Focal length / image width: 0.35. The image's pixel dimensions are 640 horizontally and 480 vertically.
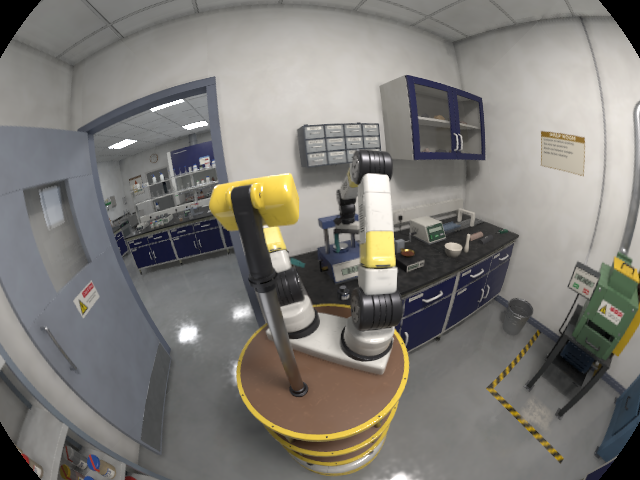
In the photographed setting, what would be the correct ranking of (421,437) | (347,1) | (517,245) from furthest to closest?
(517,245) > (347,1) > (421,437)

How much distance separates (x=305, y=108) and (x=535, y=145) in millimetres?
1902

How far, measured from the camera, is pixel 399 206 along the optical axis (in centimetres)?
180.2

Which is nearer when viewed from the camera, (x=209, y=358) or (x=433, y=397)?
(x=433, y=397)

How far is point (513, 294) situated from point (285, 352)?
235.5 cm

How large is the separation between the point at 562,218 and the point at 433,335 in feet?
4.854

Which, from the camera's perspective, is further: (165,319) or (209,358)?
(165,319)

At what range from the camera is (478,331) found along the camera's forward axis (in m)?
1.537

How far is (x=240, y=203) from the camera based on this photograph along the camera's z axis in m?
0.322

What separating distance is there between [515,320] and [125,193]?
9.332m

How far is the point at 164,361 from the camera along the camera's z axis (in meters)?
1.425

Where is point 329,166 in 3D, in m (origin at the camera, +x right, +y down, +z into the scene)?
(0.067, -0.517, 1.500)

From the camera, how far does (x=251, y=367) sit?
2.068ft

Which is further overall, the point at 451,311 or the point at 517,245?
the point at 517,245

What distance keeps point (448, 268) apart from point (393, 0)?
2.014 m

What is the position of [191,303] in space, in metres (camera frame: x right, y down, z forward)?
(-1.649, 0.815, 2.439)

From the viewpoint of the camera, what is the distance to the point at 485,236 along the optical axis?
1.546m

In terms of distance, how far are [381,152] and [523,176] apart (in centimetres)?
180.3

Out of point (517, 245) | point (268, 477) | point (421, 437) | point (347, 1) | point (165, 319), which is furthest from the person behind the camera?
point (165, 319)

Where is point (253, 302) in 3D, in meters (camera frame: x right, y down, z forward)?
(-0.527, 0.495, 1.658)

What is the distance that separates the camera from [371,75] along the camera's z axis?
133.8 centimetres

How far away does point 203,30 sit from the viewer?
0.864 meters

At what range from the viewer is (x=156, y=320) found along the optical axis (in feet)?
6.898
